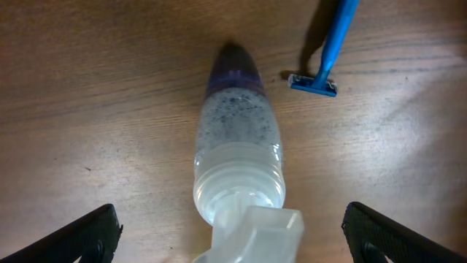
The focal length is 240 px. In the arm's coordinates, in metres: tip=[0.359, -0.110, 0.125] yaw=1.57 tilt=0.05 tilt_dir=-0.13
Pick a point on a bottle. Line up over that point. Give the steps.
Bottle: pixel (237, 139)
Going straight down, the gripper lands at: (231, 215)
Gap right in the picture ≈ 0.002 m
Gap up in the picture ≈ 0.022 m
Picture right, in the arm's axes = (cos(yaw), sin(yaw)) = (cos(1.57), sin(1.57)) = (0.001, 1.000)
Picture up, in the arm's axes = (-sin(yaw), cos(yaw)) = (-1.000, 0.001)
Move = gap right × picture right + gap up × picture up = 0.002 × (0.001, 1.000) + 0.022 × (-1.000, 0.001) = (-0.022, 0.002) m
Goal = tip + move = (0.359, -0.110) + (-0.022, 0.002) = (0.337, -0.108) m
Length of the move = √((-0.022)² + 0.002²) = 0.022 m
Lined up already (within 0.02 m)? 0.022 ≥ 0.02, so no
